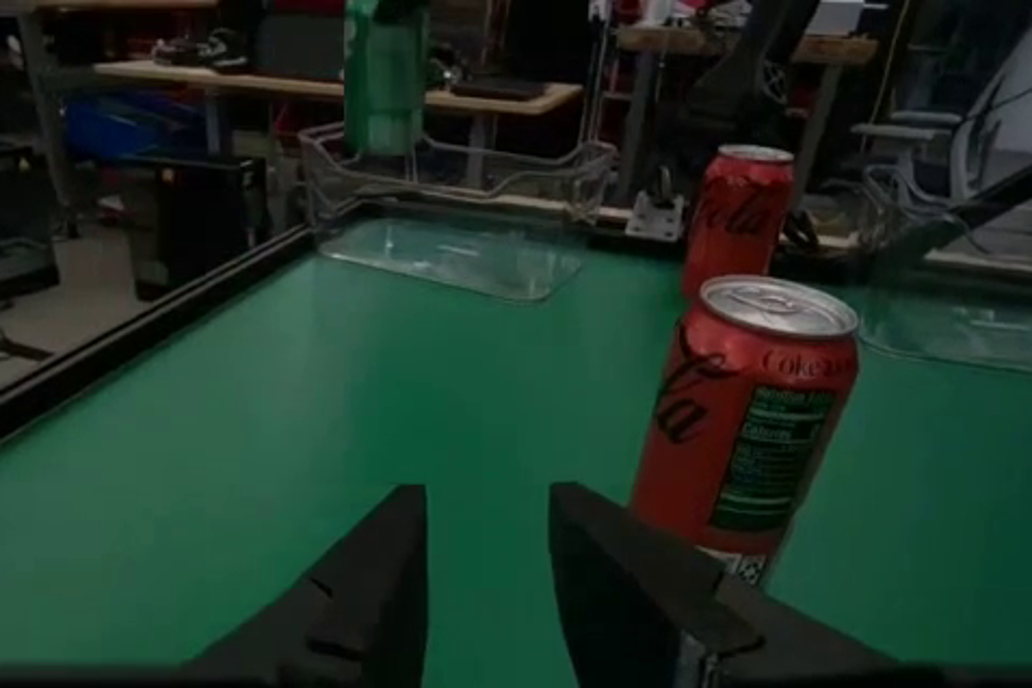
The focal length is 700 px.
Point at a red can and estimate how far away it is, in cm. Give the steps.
Pixel: (762, 366)
Edges: (663, 385), (823, 452)
Span in pixels = sqrt((823 - 663)^2 + (452 - 385)^2) = 173 px
Actual span: about 5.8 cm
Depth = focal length * actual span / span in pixels = 700 * 5.8 / 173 = 23.5 cm
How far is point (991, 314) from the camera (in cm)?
58.1
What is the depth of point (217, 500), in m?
0.34
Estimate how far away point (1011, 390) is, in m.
0.47
